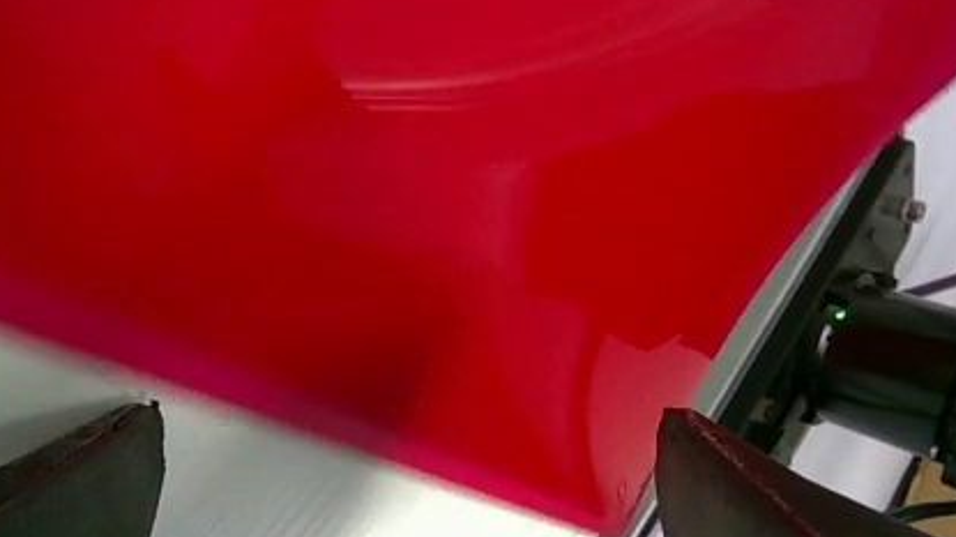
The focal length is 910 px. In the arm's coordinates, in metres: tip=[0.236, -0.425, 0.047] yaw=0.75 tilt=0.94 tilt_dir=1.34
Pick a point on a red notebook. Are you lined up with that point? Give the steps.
Red notebook: at (397, 107)
Where the gripper would land if lowered straight down: (273, 367)
Gap right in the image ≈ 0.030 m
Gap up in the image ≈ 0.044 m
Image right, in the arm's axes = (cos(yaw), sin(yaw)) = (cos(0.75), sin(0.75)) = (0.732, 0.682)
Image up, in the arm's axes = (-sin(yaw), cos(yaw)) = (-0.682, 0.732)
Move = gap right · image right + gap up · image up = 0.030 · (0.732, 0.682) + 0.044 · (-0.682, 0.732) = (-0.008, 0.053) m
Goal = tip + move = (0.236, -0.425) + (-0.008, 0.053) = (0.228, -0.372) m
Distance to move = √((-0.008)² + 0.053²) = 0.054 m
Lined up (within 0.02 m)? 0.054 ≥ 0.02, so no
